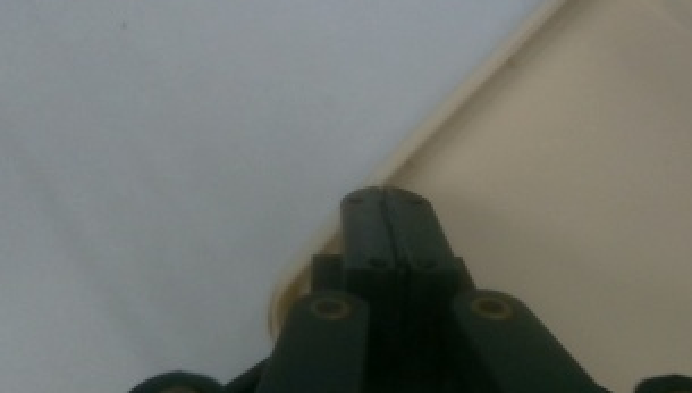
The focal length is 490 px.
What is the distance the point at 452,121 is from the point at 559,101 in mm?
23

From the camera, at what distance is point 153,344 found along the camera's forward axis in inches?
4.93

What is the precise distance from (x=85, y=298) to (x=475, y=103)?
0.113 metres

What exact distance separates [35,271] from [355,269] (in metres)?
0.108

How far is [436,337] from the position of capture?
2.99 inches

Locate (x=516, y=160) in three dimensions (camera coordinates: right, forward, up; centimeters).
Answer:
(3.8, 11.0, 0.8)

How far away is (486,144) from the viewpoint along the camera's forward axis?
112 millimetres

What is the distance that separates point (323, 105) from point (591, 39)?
2.45 inches

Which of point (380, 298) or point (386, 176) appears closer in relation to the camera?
point (380, 298)

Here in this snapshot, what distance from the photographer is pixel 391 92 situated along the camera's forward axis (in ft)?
0.388

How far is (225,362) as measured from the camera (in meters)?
0.120

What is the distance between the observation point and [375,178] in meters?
0.117

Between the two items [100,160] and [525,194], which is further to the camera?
[100,160]

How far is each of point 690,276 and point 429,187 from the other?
5.5cm

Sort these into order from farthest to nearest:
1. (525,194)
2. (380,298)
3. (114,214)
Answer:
1. (114,214)
2. (525,194)
3. (380,298)

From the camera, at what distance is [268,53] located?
12.7cm

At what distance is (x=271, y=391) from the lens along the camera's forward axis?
0.177 ft

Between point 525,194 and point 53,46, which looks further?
point 53,46

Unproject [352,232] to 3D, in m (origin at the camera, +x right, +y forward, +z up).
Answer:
(0.001, 0.084, -0.006)

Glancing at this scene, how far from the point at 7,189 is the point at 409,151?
0.384ft

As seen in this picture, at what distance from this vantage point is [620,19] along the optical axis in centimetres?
10.8

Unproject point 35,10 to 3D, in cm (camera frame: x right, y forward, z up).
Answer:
(-9.5, 14.7, 5.7)

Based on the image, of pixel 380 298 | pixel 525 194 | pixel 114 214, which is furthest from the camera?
pixel 114 214
